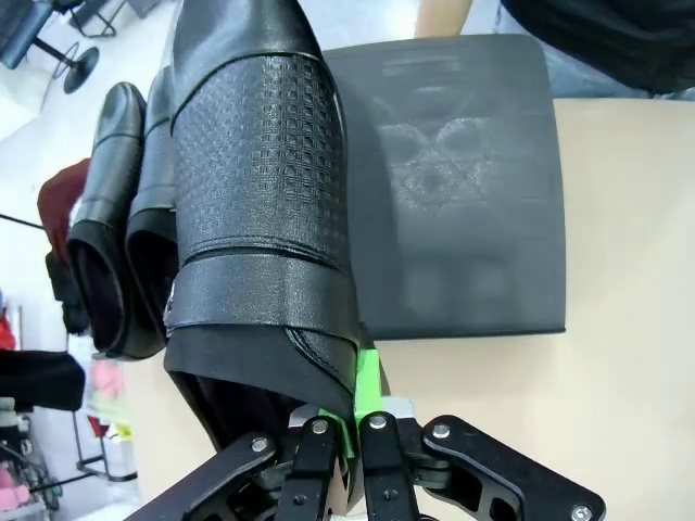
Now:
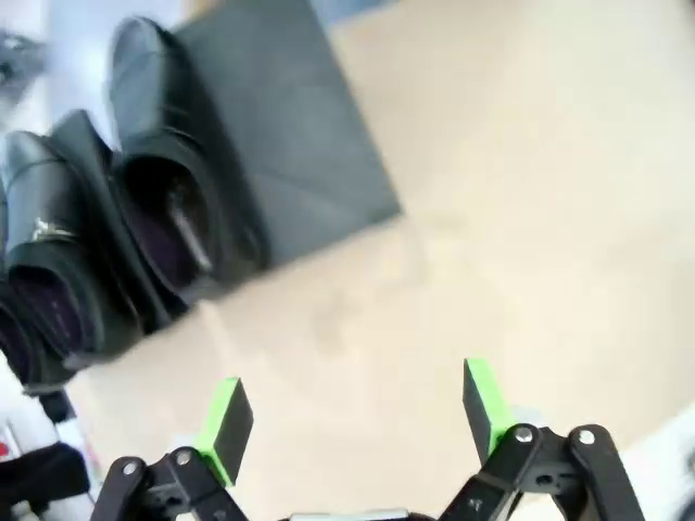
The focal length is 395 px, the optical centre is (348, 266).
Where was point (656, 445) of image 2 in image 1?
out of view
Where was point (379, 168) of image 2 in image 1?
[562, 282]
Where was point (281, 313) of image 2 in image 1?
[397, 367]
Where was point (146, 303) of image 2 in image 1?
hidden
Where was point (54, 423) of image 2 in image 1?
[68, 333]
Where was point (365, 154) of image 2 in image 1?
[555, 264]
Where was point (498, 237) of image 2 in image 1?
[616, 371]
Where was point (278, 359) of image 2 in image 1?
hidden
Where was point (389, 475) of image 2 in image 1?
out of view
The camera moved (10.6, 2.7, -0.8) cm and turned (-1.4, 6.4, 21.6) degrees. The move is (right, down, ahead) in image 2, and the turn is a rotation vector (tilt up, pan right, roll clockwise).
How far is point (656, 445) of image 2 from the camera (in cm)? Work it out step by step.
Match in image 1: out of view, so can't triangulate
Depth ≈ 32.5 cm
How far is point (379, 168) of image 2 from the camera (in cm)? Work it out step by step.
Match in image 1: (562, 282)
Lens distortion: too large to triangulate
Depth ≈ 31.1 cm
